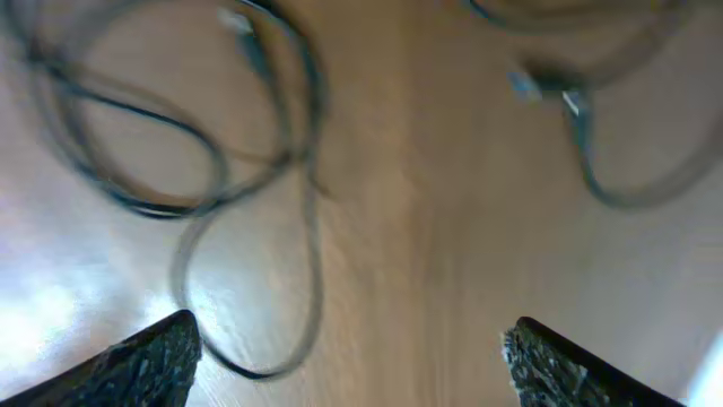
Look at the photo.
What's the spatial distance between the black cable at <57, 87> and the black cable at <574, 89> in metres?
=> approximately 0.280 m
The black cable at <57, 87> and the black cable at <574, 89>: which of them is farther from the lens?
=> the black cable at <574, 89>
